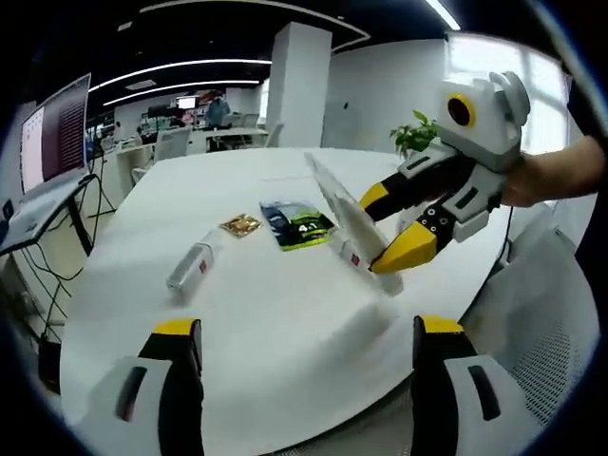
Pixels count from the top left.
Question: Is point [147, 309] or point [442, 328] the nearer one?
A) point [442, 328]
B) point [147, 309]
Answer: A) point [442, 328]

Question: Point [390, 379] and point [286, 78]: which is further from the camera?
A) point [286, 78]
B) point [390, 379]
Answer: A) point [286, 78]

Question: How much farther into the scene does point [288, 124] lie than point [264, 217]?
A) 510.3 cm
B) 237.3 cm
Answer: B) 237.3 cm

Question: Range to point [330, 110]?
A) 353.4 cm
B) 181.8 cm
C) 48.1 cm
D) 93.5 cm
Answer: A) 353.4 cm

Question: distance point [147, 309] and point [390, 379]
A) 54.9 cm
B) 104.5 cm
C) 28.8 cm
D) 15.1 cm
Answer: C) 28.8 cm

